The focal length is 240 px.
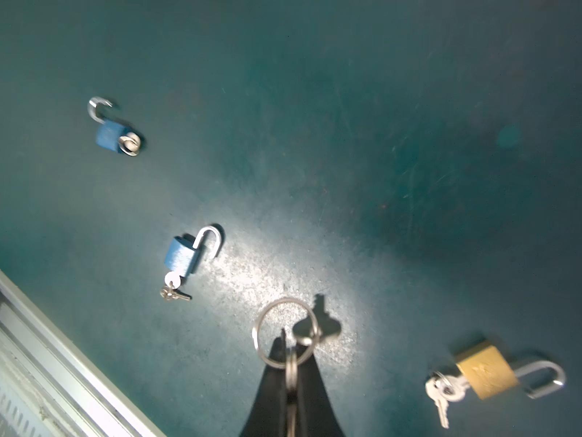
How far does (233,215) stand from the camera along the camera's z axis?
202 mm

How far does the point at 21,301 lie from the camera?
28.1 cm

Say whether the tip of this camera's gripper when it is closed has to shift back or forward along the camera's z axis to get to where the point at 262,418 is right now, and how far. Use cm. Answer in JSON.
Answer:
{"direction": "back", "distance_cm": 3.5}

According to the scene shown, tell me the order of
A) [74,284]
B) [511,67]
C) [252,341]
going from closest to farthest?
[511,67] → [252,341] → [74,284]

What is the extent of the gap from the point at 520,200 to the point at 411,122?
0.257 ft

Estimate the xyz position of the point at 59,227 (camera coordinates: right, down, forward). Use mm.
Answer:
(-242, 9, 258)

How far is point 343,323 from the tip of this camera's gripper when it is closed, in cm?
9.8

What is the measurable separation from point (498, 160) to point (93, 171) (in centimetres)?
33.6

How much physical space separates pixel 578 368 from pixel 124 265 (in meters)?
0.342

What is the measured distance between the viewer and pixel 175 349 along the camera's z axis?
225 millimetres

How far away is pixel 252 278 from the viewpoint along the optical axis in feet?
0.656

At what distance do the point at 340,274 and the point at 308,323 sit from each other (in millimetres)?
44

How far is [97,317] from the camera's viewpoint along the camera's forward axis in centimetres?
24.9

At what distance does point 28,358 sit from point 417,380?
39.8cm

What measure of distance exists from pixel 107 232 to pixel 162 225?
66 mm

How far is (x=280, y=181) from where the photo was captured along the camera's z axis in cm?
18.9

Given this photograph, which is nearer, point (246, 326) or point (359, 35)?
point (359, 35)

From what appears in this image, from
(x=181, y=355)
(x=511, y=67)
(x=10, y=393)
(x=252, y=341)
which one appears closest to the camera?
(x=511, y=67)

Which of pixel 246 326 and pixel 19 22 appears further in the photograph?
pixel 19 22

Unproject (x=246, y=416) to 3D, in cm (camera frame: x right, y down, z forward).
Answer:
(-3.7, 15.3, 20.8)

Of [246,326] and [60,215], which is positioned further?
[60,215]

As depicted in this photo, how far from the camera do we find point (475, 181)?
154mm

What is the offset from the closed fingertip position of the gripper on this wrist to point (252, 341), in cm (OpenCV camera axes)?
(-3.1, 4.6, 10.7)

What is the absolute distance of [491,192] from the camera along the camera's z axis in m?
0.152

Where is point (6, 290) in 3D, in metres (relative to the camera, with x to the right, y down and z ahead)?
(-0.326, 0.077, 0.287)

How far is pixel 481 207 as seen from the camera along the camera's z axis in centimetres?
15.4

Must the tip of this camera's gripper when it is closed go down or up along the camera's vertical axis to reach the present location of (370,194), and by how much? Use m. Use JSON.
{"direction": "up", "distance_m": 0.063}
